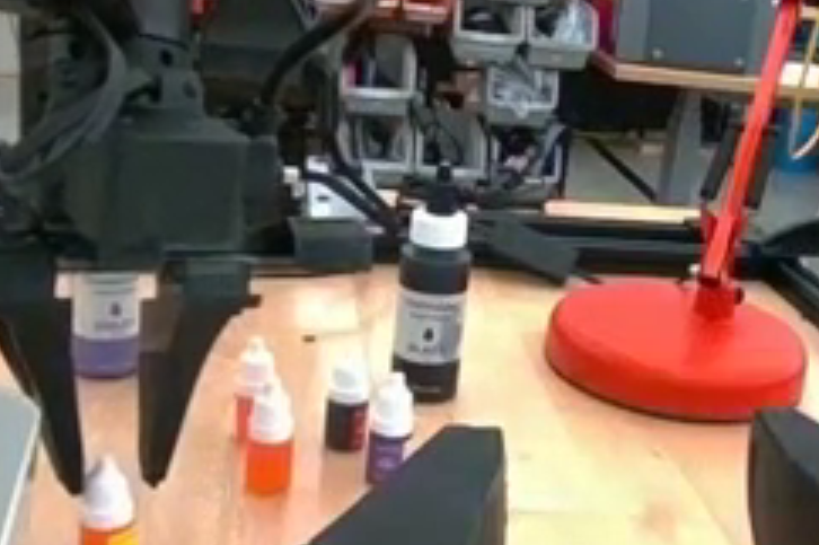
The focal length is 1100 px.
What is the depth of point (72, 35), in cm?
33.7
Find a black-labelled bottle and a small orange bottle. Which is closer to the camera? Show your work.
Black-labelled bottle: pixel (438, 262), depth ~ 52.5 cm
Small orange bottle: pixel (272, 407), depth ~ 44.6 cm
Compare the depths: 44.6 < 52.5
Closer to the camera: small orange bottle
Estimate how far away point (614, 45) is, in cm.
247.3
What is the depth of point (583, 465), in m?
0.50
